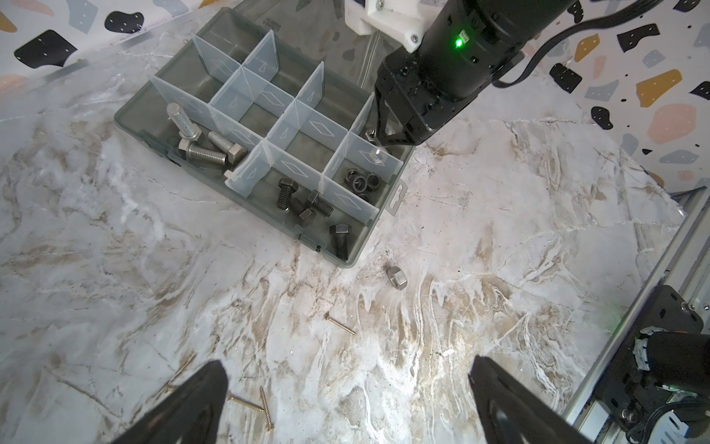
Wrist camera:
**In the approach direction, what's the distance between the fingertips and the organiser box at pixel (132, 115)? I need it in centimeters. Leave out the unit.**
24.3

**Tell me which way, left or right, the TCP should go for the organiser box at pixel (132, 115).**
left

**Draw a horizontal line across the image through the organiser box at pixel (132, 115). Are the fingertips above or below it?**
below

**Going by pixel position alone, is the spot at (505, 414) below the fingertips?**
yes

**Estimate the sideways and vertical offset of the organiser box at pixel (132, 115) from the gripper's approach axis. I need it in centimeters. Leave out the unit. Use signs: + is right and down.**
-23.8, -7.2

